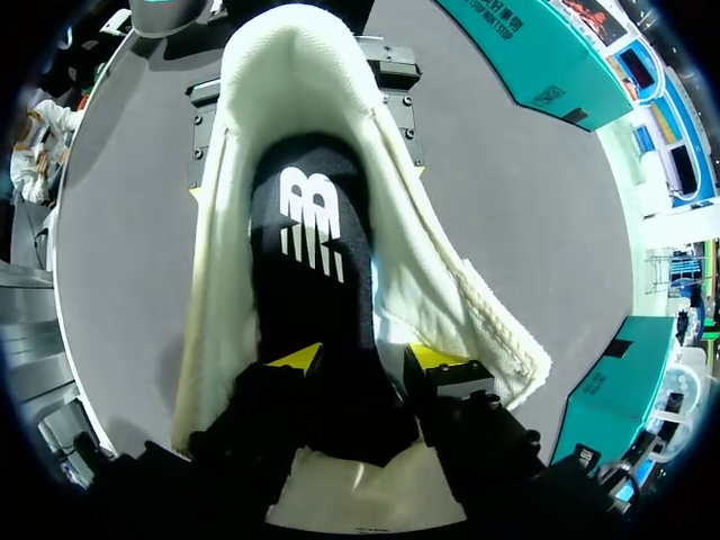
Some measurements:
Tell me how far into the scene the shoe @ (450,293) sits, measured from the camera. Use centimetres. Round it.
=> 8 cm
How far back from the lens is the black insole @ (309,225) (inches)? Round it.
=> 5 in
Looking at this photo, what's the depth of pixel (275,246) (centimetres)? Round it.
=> 11 cm
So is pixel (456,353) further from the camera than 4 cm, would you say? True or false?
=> true
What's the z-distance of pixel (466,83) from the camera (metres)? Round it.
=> 0.20 m
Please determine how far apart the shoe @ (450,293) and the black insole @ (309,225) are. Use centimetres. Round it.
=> 7 cm
